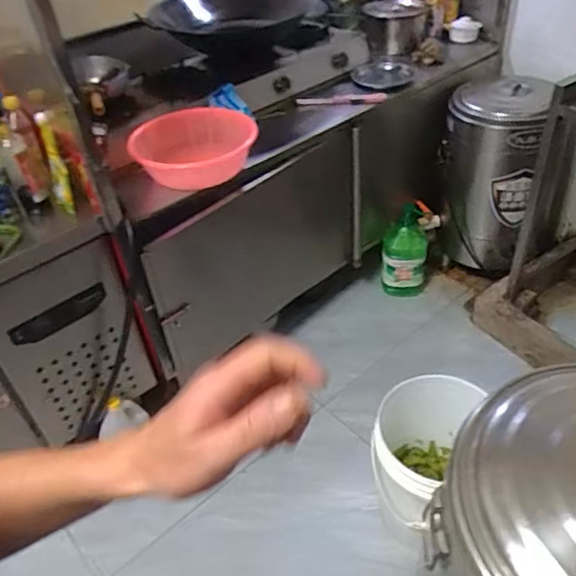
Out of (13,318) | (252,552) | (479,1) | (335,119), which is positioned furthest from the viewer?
(479,1)

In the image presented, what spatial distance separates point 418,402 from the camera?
58.16 inches

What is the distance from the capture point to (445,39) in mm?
2165

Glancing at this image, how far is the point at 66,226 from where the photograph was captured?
1367mm

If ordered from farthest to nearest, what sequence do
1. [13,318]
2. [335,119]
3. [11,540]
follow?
[335,119] > [13,318] > [11,540]

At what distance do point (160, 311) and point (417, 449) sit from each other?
0.809m

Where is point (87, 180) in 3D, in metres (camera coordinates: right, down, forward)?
(-0.480, -0.257, 1.338)

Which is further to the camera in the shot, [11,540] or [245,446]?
[11,540]

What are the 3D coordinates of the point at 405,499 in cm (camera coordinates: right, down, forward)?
(26.9, 48.5, 128.2)

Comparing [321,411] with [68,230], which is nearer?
[68,230]

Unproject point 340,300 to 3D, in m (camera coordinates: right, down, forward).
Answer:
(0.211, 0.050, 2.267)

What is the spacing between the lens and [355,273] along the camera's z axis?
2319 millimetres

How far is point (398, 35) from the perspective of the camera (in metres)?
2.128

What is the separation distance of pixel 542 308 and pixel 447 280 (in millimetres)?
362

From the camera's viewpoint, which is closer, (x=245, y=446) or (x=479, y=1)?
(x=245, y=446)

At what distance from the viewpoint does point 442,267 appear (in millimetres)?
2230

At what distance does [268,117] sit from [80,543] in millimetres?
1380

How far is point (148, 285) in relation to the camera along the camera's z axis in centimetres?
149.5

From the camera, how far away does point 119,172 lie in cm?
151.4

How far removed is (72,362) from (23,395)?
14.4 cm

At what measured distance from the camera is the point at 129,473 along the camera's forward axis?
0.359 m

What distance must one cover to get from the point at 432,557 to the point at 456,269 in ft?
5.135

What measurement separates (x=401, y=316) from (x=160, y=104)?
1.164m
